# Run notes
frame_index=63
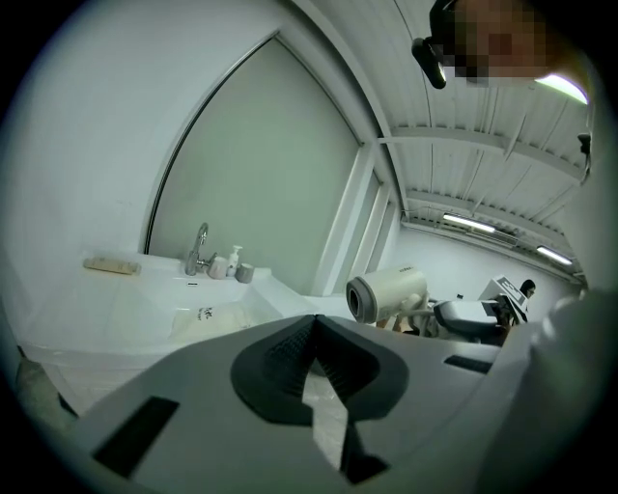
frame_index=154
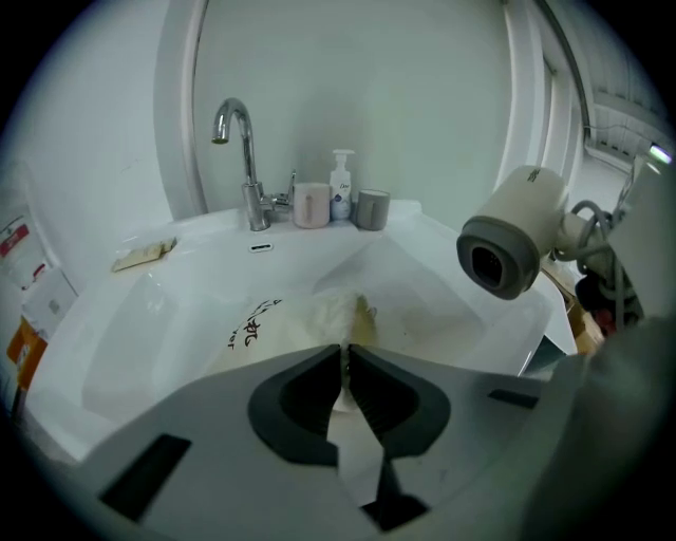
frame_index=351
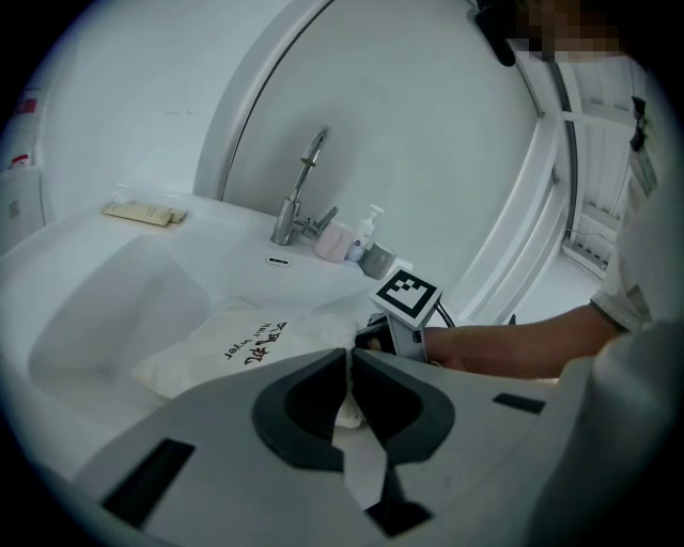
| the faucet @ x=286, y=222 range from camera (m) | 0.34 |
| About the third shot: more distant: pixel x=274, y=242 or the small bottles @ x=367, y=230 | small bottles @ x=367, y=230 |
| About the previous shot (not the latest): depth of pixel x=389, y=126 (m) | 0.44 |
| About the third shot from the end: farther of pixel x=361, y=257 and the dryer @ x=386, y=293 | pixel x=361, y=257 |
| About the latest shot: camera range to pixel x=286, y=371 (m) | 0.07 |
